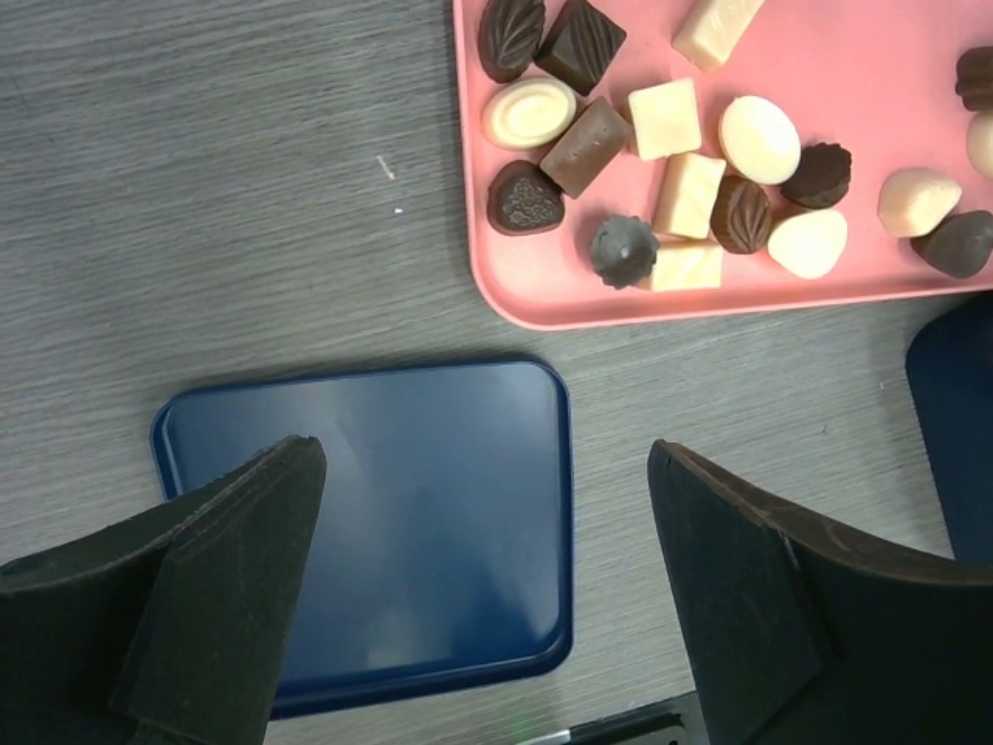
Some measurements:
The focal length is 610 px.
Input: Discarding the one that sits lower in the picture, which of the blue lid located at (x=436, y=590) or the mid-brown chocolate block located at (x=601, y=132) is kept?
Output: The mid-brown chocolate block.
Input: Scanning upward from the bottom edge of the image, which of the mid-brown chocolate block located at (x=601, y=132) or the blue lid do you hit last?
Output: The mid-brown chocolate block.
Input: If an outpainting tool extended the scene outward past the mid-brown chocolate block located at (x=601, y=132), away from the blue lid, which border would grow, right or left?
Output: Right.
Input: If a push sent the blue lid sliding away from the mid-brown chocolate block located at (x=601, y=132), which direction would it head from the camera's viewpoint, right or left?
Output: Left.
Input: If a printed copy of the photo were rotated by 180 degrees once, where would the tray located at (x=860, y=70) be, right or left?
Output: Left.
